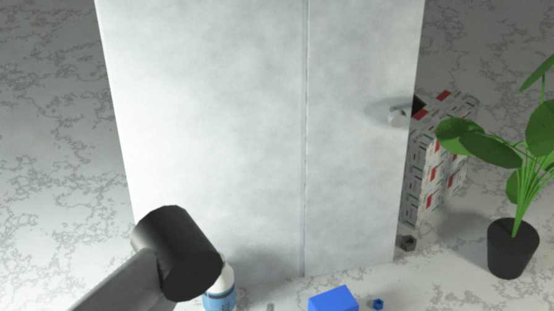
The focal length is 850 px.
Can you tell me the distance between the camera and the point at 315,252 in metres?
1.39

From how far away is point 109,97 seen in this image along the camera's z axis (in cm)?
178.6

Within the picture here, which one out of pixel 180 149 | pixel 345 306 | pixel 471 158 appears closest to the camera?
pixel 180 149

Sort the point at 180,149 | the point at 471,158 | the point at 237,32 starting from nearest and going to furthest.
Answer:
the point at 237,32 → the point at 180,149 → the point at 471,158

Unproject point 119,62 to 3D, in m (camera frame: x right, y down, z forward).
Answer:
(-0.198, -0.117, 1.069)

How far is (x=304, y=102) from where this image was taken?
117.4 cm

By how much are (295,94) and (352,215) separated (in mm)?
274

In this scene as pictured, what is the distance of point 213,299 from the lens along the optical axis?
132.6 cm

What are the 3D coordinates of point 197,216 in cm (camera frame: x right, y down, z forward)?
(-11.9, 9.2, 128.3)

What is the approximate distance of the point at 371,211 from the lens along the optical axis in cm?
135.1

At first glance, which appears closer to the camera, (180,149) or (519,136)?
(180,149)

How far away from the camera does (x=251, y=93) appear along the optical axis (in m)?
1.15

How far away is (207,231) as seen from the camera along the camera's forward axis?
1.31 m

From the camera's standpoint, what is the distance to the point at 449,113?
142.5cm

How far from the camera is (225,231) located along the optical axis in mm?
1318

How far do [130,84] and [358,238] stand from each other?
1.610ft

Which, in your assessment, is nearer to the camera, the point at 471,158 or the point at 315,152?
the point at 315,152

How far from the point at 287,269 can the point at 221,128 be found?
34.1 centimetres

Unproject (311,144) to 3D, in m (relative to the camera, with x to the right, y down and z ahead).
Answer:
(0.050, -0.016, 1.223)

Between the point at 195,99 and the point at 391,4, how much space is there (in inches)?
11.20

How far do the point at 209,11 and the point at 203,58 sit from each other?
0.07m

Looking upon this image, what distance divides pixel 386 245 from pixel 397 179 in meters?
0.15
